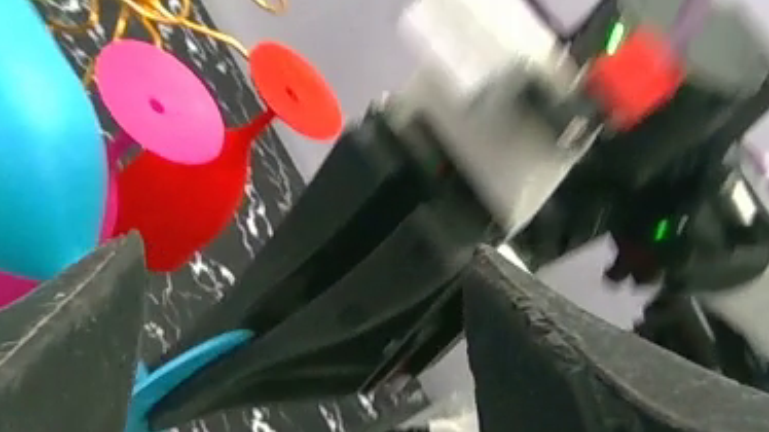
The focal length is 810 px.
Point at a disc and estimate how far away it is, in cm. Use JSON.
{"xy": [157, 101], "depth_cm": 40.6}
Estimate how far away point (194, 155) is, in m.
0.396
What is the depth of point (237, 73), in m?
1.078
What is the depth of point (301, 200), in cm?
27.1
